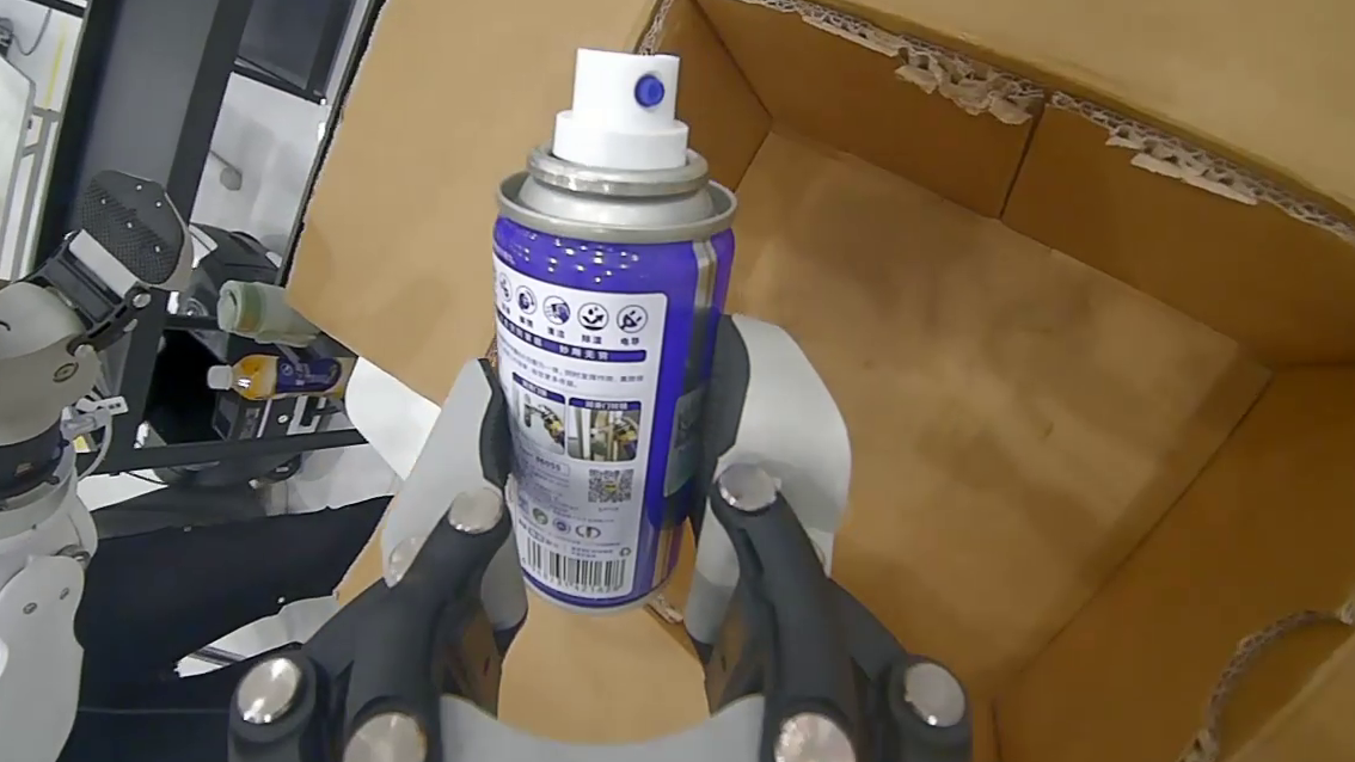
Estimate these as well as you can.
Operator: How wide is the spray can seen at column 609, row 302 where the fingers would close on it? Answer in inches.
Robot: 1.5 in
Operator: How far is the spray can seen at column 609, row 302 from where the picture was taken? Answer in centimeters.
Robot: That's 9.1 cm.
